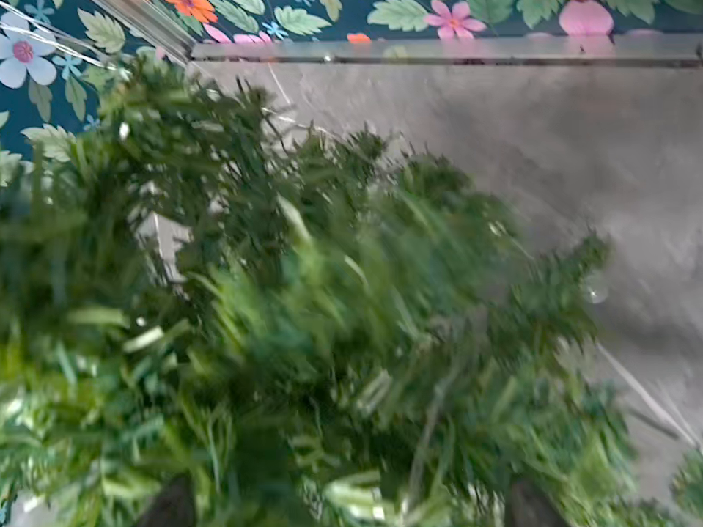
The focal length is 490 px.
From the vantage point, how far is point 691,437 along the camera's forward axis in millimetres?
326

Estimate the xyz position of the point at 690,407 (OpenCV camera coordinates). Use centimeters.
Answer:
(21.4, 8.3, 32.9)

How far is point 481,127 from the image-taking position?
44.9 cm

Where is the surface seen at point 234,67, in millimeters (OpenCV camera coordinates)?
(-160, -254, 652)

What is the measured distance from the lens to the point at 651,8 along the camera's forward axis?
1.210 ft

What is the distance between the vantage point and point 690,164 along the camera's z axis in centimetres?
35.9

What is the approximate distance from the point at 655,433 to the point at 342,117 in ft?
1.250

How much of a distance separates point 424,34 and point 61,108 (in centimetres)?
51.2

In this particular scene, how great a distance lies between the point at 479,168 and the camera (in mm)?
439

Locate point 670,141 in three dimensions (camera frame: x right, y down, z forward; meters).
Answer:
(0.235, -0.086, 0.369)

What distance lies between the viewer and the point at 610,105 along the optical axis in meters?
0.396

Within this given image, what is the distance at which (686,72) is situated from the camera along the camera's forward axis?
37.4 cm

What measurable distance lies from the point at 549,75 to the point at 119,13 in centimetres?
58.5

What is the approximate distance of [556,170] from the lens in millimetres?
406

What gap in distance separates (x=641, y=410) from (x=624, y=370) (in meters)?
0.025

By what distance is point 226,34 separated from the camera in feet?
2.182

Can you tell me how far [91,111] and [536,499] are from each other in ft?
2.548
